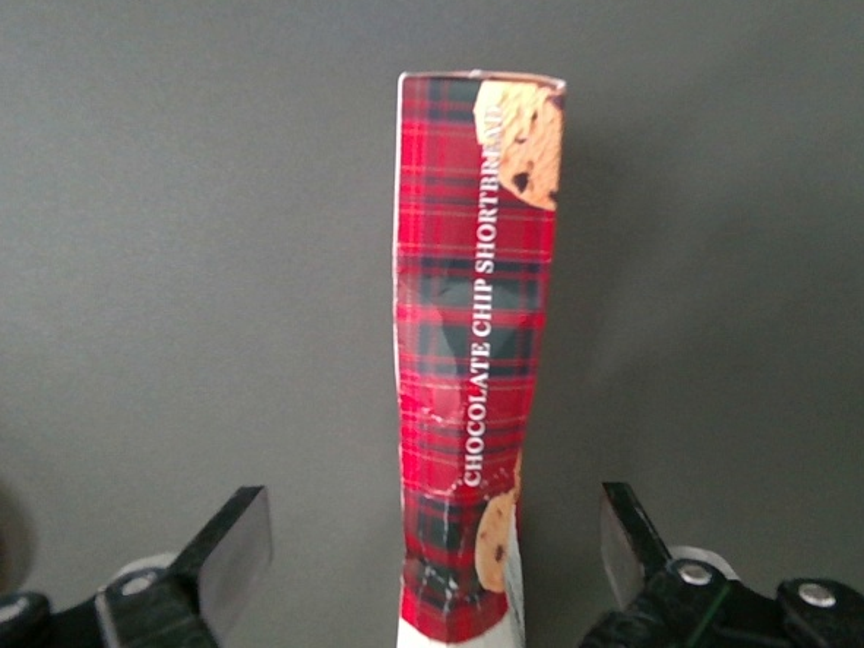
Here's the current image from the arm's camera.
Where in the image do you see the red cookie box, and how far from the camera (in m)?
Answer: column 480, row 370, 0.14 meters
